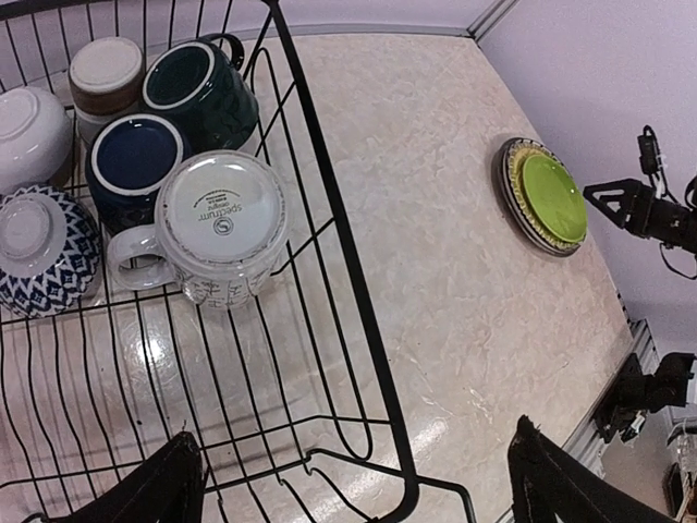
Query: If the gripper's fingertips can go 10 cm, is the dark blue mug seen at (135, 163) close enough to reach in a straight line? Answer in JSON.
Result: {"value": false}
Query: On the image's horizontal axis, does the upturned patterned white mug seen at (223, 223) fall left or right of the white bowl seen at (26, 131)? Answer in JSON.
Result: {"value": "right"}
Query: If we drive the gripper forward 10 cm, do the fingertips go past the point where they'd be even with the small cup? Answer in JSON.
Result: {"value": false}
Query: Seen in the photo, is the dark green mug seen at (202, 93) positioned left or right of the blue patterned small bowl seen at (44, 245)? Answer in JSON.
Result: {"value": "right"}
